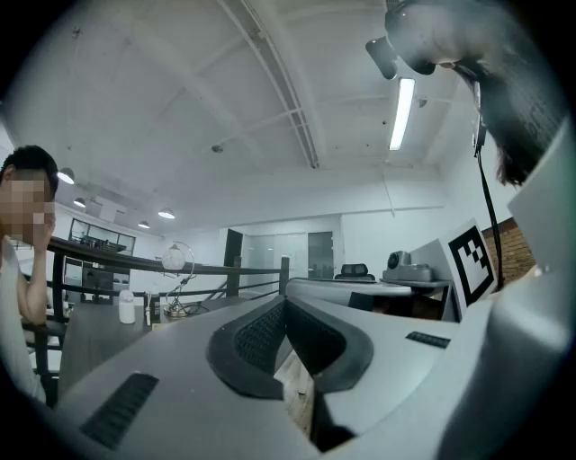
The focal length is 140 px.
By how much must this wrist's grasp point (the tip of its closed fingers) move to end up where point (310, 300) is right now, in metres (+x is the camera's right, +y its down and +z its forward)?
(0.010, -0.001, -0.016)

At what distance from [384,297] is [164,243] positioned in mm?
7089

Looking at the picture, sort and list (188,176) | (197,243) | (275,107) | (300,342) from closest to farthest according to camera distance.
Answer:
(300,342) < (275,107) < (188,176) < (197,243)

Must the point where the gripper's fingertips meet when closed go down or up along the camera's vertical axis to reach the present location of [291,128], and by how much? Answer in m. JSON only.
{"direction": "up", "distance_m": 1.851}

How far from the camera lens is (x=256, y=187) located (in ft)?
10.863

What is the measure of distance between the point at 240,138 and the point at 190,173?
1.968m

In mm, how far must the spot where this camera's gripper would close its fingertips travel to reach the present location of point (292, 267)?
4151

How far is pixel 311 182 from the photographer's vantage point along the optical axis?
2.855m

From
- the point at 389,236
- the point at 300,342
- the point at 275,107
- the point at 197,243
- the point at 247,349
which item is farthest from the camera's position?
the point at 197,243

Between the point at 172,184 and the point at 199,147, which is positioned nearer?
the point at 199,147

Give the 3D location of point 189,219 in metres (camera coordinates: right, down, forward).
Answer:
(-3.186, -0.363, 3.948)

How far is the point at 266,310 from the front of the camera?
0.083 metres

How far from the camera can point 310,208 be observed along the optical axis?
2715 mm

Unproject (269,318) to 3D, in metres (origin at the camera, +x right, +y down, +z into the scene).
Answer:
(-0.011, 0.060, 0.083)

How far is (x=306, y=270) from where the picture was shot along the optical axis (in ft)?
12.959

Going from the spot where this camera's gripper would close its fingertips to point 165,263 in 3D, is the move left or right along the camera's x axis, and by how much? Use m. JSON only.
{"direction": "left", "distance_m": 0.627}

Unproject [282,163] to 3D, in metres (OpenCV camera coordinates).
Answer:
(-0.093, -1.603, 3.068)

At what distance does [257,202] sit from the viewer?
318.4 cm

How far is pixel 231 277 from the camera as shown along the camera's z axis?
4.647 feet

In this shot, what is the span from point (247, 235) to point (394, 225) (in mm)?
4409

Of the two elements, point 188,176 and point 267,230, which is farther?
point 267,230

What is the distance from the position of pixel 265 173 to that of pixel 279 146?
910mm

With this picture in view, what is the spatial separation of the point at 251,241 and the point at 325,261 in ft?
8.660

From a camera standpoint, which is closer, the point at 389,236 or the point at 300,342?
the point at 300,342

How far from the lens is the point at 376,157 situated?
7.905 feet

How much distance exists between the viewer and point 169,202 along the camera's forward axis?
12.762 feet

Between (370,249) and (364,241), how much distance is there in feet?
0.567
